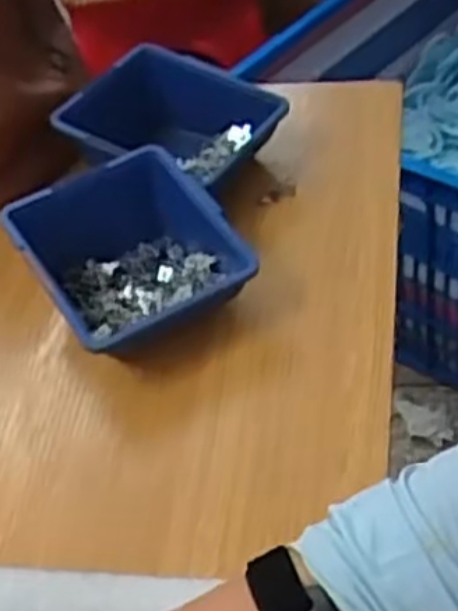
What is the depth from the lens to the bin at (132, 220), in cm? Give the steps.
Edges: (48, 291), (217, 203)
Real span across the view ≈ 12.8 cm
Span in the image = √((217 - 48)² + (291 - 203)²) = 191 px
Focal length ≈ 920 px
Distance from the camera = focal length · real span / span in the image = 920 · 12.8 / 191 = 61.7 cm
